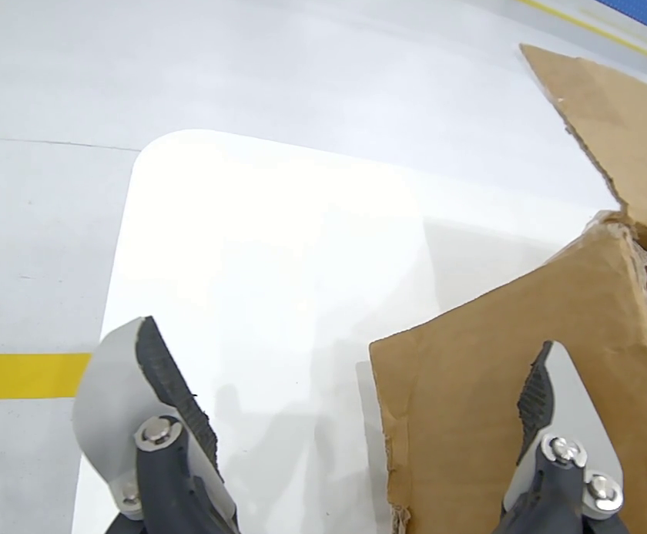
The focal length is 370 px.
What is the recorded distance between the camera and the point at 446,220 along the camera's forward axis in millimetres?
325

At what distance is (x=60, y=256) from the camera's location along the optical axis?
933mm

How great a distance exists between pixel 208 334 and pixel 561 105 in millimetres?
212

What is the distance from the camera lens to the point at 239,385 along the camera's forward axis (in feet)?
0.696

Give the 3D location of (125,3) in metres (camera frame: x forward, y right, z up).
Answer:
(1.473, -0.700, 0.932)

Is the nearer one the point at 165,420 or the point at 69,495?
the point at 165,420

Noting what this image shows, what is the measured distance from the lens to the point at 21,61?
1.228m

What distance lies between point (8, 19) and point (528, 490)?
1.840 metres

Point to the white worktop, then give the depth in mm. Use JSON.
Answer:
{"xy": [251, 239], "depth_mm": 266}

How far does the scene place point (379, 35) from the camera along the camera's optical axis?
1.759m

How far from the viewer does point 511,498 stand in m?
0.073

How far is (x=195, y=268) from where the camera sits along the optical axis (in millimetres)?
245

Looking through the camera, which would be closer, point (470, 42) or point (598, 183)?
point (598, 183)

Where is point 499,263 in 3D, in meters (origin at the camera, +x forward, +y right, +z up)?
(0.316, 0.155, 0.005)

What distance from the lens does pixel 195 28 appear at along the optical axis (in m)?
1.484

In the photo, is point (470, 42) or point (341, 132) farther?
point (470, 42)

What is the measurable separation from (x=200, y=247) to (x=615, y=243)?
22.5 centimetres

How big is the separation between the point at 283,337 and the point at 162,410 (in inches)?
5.96
